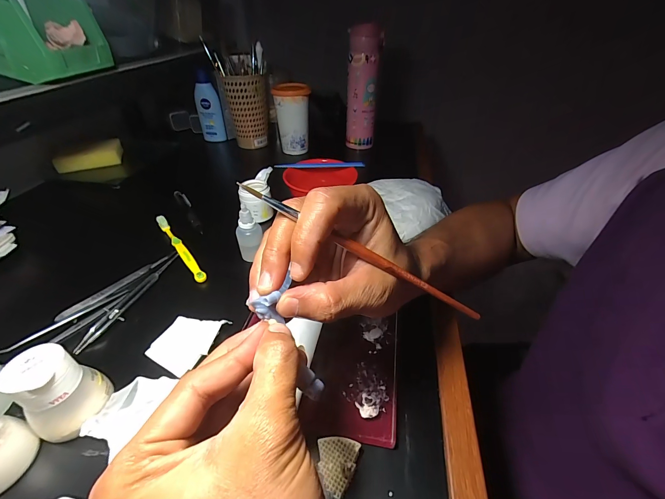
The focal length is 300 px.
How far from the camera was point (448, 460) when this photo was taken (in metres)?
0.215

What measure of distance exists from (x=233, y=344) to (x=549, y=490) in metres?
0.337

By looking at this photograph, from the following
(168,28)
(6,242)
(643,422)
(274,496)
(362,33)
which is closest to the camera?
(274,496)

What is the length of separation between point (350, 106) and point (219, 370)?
1.969ft

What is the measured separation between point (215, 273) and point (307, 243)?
24.6 centimetres

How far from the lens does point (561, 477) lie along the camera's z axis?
0.274 m

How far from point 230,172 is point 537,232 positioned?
672 mm

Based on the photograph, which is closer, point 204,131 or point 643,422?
point 643,422

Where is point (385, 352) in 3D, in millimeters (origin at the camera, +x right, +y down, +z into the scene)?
(48, 93, 273)

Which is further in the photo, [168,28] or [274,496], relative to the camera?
[168,28]

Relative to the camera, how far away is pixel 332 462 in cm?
20.9

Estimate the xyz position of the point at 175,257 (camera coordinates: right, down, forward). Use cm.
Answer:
(-19.8, 1.1, 38.2)

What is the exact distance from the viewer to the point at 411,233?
39.4 centimetres

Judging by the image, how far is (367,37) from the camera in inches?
21.77

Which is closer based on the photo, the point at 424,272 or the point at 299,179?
the point at 424,272

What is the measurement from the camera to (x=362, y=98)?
610 millimetres

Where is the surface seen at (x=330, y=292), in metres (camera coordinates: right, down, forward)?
(-0.001, 0.024, 0.167)

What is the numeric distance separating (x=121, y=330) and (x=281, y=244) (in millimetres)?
243

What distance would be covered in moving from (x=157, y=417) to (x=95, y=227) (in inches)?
18.45

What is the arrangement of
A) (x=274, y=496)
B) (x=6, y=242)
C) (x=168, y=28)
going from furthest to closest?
(x=168, y=28) > (x=6, y=242) > (x=274, y=496)

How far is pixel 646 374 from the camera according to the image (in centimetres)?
20.6

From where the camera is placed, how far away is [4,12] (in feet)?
1.043

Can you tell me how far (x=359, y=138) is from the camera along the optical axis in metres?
0.658
